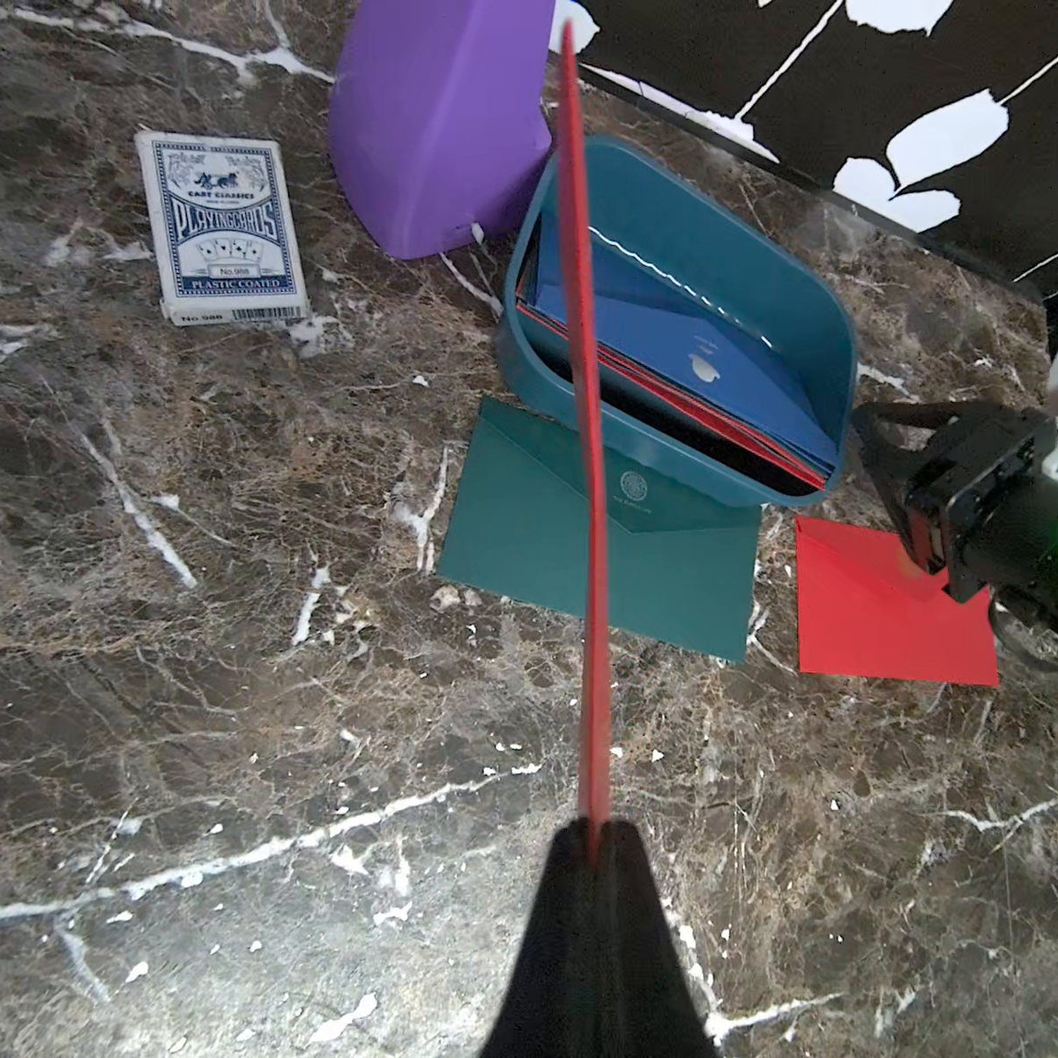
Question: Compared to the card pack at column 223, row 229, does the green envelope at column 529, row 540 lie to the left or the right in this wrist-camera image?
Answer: Right

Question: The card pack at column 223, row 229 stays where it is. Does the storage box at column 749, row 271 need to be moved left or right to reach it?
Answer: Left

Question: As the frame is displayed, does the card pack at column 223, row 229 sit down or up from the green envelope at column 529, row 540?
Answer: Up

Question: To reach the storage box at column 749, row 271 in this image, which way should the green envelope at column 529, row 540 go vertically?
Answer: Up

